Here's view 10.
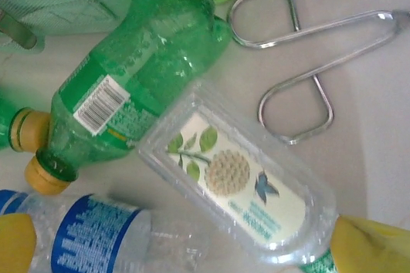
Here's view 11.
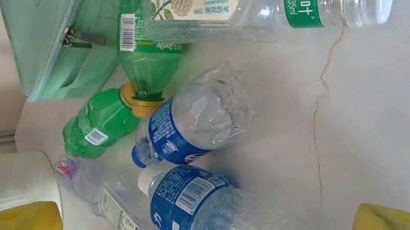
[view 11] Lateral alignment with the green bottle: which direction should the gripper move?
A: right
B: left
B
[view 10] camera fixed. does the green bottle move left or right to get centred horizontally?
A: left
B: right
B
